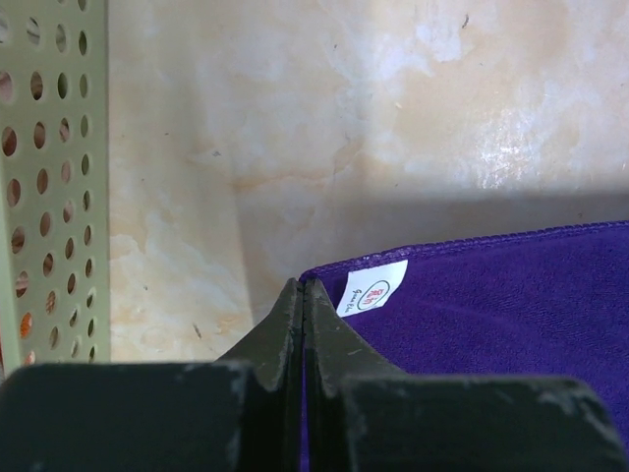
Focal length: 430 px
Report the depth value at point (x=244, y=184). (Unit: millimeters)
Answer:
The camera is 191 millimeters from point (x=244, y=184).
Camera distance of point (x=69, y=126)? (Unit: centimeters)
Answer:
It's 14.9 centimeters away.
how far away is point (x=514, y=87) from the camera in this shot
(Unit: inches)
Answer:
The depth is 7.0 inches.
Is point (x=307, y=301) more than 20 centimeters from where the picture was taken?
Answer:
No
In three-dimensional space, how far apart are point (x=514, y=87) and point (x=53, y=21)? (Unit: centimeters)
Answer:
17.3 centimeters
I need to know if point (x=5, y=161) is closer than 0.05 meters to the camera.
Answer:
No
